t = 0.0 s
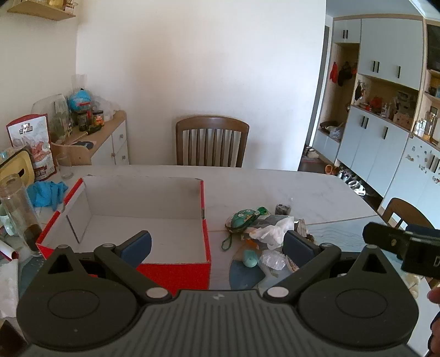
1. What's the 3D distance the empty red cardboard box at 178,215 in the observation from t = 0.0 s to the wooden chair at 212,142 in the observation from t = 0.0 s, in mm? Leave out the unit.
883
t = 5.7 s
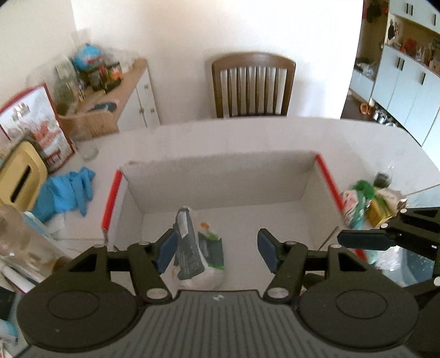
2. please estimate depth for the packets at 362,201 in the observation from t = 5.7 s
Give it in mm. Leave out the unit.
282
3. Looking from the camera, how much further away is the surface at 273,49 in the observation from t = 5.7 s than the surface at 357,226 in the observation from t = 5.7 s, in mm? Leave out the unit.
639
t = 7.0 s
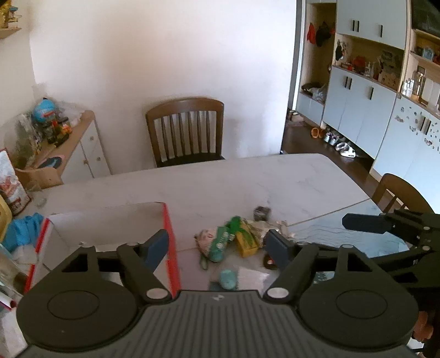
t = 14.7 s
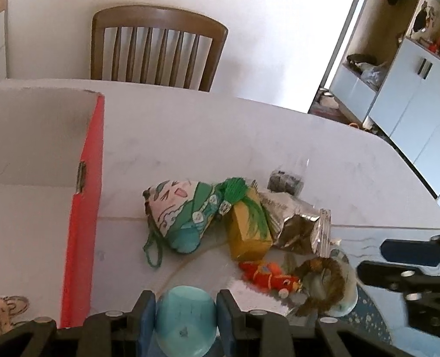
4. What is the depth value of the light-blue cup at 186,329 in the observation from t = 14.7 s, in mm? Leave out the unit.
127
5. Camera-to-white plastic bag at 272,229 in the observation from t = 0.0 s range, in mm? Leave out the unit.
330
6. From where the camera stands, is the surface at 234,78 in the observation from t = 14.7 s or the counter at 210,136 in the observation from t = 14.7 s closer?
counter at 210,136 in the observation from t = 14.7 s
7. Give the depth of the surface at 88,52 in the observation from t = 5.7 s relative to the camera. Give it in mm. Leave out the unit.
663
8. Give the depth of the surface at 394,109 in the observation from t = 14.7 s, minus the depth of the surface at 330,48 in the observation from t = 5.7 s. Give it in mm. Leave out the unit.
1346
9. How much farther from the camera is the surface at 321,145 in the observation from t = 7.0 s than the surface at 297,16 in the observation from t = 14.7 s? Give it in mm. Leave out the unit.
1151
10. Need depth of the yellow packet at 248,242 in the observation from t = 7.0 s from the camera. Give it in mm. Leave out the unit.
388
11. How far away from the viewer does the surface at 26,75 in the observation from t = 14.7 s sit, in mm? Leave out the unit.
998
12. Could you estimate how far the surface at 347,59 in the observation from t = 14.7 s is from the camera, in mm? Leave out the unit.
2791
